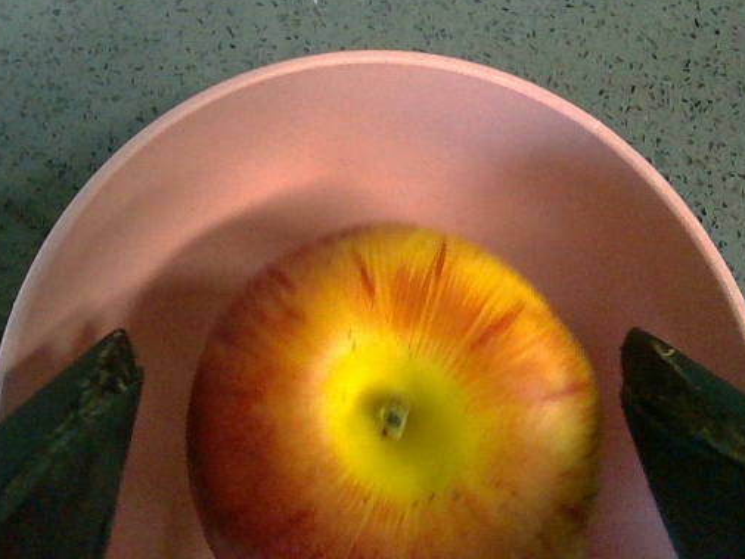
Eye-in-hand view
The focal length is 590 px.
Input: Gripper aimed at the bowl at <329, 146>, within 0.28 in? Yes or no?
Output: no
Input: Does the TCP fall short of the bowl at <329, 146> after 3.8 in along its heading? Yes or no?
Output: no
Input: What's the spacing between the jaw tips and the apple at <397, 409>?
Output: approx. 19 mm
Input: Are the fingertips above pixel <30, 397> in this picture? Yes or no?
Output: yes
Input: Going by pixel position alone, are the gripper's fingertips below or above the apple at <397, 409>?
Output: above
